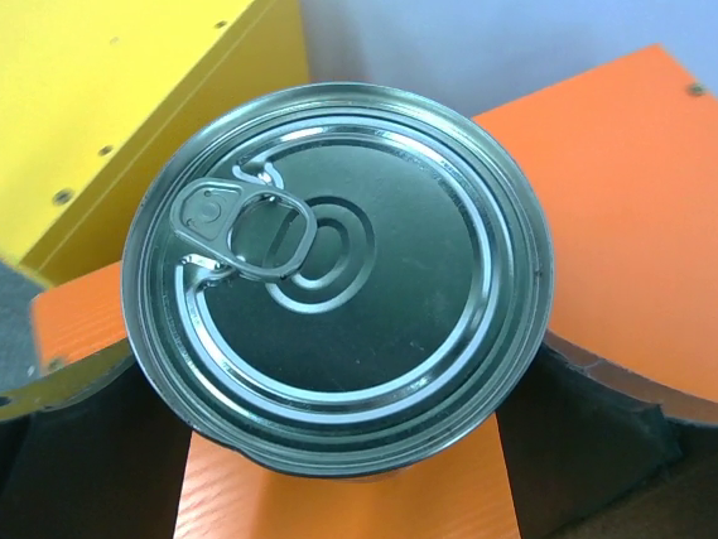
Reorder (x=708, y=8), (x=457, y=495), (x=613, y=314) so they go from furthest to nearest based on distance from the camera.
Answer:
(x=708, y=8)
(x=613, y=314)
(x=457, y=495)

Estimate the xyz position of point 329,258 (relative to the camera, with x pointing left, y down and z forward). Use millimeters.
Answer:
(6, -2, 97)

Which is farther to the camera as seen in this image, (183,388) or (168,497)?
(168,497)

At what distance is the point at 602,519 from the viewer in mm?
79

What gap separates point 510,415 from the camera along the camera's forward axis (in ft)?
0.40

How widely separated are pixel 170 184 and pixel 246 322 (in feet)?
0.11

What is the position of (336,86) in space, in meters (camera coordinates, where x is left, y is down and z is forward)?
(0.005, -0.041, 0.110)

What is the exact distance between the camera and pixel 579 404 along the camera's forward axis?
0.09 metres

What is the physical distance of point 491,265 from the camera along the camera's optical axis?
0.10 meters

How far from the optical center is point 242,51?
30.0 centimetres

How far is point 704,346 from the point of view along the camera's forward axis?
0.657 feet

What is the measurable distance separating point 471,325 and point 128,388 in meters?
0.07

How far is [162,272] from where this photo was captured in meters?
0.10

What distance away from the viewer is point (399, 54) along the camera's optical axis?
41.4 centimetres

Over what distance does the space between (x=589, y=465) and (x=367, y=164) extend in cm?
6.9

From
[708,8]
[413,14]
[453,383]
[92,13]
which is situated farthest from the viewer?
[413,14]

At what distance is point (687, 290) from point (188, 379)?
0.686ft

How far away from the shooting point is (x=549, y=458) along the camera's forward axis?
9.9 centimetres

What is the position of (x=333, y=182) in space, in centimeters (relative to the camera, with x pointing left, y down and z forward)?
(0.5, -1.8, 10.1)

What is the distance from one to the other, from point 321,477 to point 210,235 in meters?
0.05

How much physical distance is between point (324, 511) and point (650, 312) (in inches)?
6.05

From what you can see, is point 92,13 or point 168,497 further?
point 92,13

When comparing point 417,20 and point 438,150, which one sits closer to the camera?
point 438,150
